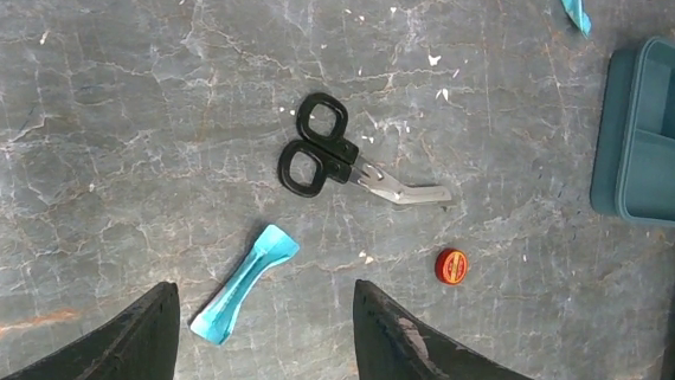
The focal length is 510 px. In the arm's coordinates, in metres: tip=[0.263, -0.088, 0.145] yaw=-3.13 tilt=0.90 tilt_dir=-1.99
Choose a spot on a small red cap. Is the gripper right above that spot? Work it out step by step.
Small red cap: at (452, 262)
Going straight down, the gripper lands at: (146, 242)
Offset right in the image ≈ 0.220 m
Offset up in the image ≈ -0.029 m
Image right, in the arm's axes = (cos(yaw), sin(yaw)) = (cos(-3.13), sin(-3.13)) = (-1.000, -0.012)
Image up, in the arm's axes = (-sin(yaw), cos(yaw)) = (0.012, -1.000)
Move = offset right × image right + offset up × image up = 0.220 × (-1.000, -0.012) + (-0.029) × (0.012, -1.000) = (-0.220, 0.026) m
New position = tip + move = (0.263, -0.088) + (-0.220, 0.026) = (0.043, -0.062) m
Distance to move = √((-0.220)² + 0.026²) = 0.222 m
Lined up (within 0.02 m)? 0.222 ≥ 0.02, so no
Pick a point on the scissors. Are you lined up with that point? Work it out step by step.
Scissors: at (341, 166)
Going straight down, the gripper lands at: (146, 242)
Offset right in the image ≈ 0.121 m
Offset up in the image ≈ 0.040 m
Image right, in the arm's axes = (cos(yaw), sin(yaw)) = (cos(-3.13), sin(-3.13)) = (-1.000, -0.012)
Image up, in the arm's axes = (-sin(yaw), cos(yaw)) = (0.012, -1.000)
Move = offset right × image right + offset up × image up = 0.121 × (-1.000, -0.012) + 0.040 × (0.012, -1.000) = (-0.121, -0.041) m
New position = tip + move = (0.263, -0.088) + (-0.121, -0.041) = (0.142, -0.129) m
Distance to move = √((-0.121)² + (-0.041)²) = 0.128 m
Lined up (within 0.02 m)? 0.128 ≥ 0.02, so no
